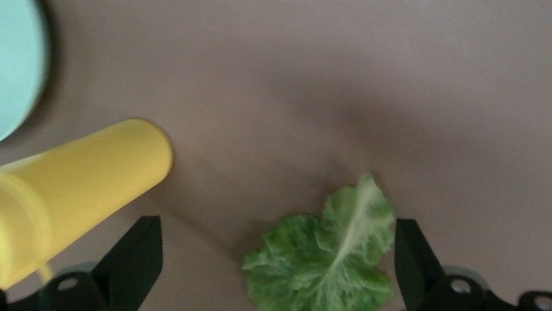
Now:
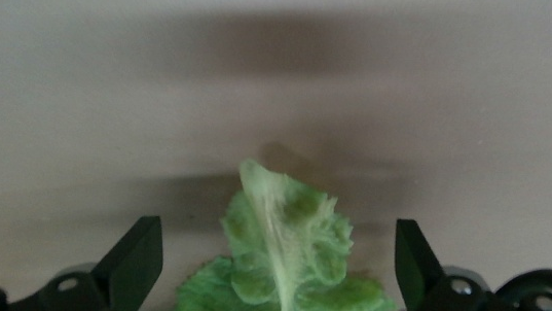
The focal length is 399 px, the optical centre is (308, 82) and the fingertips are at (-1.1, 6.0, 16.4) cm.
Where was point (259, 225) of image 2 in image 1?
[352, 209]
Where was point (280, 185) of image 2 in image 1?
[376, 194]
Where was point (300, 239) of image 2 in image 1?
[366, 228]
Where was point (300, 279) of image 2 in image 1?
[353, 250]
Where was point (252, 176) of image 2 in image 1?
[366, 182]
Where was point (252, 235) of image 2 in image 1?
[342, 212]
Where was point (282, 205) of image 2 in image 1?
[371, 205]
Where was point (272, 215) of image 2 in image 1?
[363, 208]
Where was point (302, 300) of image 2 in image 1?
[347, 262]
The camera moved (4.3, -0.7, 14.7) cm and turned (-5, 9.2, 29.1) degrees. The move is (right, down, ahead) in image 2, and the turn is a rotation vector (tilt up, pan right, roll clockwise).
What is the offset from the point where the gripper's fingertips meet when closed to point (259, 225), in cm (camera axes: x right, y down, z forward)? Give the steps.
Match in image 1: (352, 209)
Lens distortion: small
Without the rotation = (352, 209) rotated by (5, -9.2, -29.1) degrees = (336, 151)
Parallax in x = 336 − 259 = 77 px
Pixels from centre = 336 − 308 = 28 px
Depth = (focal length × move right − pixels from centre × move ahead) ÷ parallax = (399 × 4.3 − 28 × 14.7) ÷ 77 = (1715.7 − 411.6) ÷ 77 = 1304.1 ÷ 77 = 16.9 cm
Right of the camera = (x − centre x) × depth ÷ focal length = (259 − 308) × 16.9 ÷ 399 = -2.1 cm
Down from the camera = (y − centre y) × depth ÷ focal length = (225 − 82) × 16.9 ÷ 399 = 6.1 cm
Offset = (right, down, depth) − fingertips = (-2.1, 6.1, 16.9) − (-1.1, 6.0, 16.4) = (-1.0, 0.1, 0.5) cm
If I closed now, would that point be between the fingertips? maybe
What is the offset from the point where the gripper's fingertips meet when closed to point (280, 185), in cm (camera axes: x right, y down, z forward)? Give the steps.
Match in image 1: (376, 194)
Lens distortion: small
Without the rotation = (376, 194) rotated by (5, -9.2, -29.1) degrees = (349, 127)
Parallax in x = 349 − 280 = 69 px
Pixels from centre = 349 − 308 = 41 px
Depth = (focal length × move right − pixels from centre × move ahead) ÷ parallax = (399 × 4.3 − 41 × 14.7) ÷ 69 = (1715.7 − 602.7) ÷ 69 = 1113 ÷ 69 = 16.1 cm
Right of the camera = (x − centre x) × depth ÷ focal length = (280 − 308) × 16.1 ÷ 399 = -1.1 cm
Down from the camera = (y − centre y) × depth ÷ focal length = (185 − 82) × 16.1 ÷ 399 = 4.2 cm
Offset = (right, down, depth) − fingertips = (-1.1, 4.2, 16.1) − (-1.1, 6.0, 16.4) = (0.0, -1.8, -0.3) cm
If I closed now, would that point be between the fingertips? maybe
